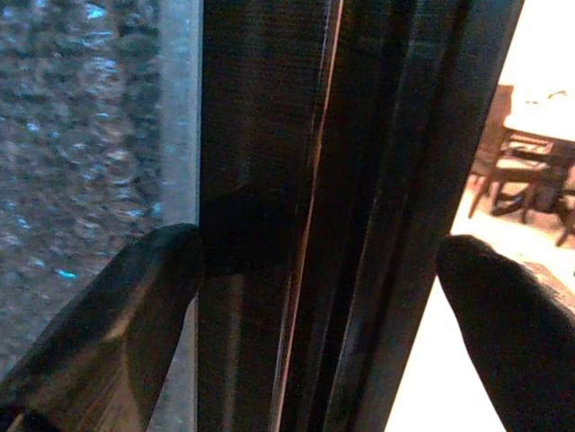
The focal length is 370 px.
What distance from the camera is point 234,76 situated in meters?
0.085

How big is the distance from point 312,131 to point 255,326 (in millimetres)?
63

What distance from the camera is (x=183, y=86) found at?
89 mm

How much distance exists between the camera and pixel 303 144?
88mm

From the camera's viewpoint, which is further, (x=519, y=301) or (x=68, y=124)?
(x=68, y=124)

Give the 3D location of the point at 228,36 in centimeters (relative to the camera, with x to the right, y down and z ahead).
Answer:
(-1.3, -3.9, 8.1)

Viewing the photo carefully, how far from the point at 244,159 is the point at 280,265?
0.031m

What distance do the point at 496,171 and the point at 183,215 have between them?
0.099 meters

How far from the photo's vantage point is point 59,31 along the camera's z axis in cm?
8.3

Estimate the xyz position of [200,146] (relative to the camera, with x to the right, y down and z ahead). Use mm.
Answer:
(-22, -16, 91)

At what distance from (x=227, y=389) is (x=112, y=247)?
0.063m

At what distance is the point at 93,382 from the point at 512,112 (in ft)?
0.411

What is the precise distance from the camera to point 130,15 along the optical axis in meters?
0.081

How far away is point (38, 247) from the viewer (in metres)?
0.110

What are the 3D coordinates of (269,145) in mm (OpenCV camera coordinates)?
(-5, -16, 89)

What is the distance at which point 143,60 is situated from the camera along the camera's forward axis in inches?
3.32

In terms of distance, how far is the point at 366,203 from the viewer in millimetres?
95

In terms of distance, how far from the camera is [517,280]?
7.2 centimetres

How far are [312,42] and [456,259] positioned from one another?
63 mm

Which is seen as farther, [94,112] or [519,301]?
[94,112]
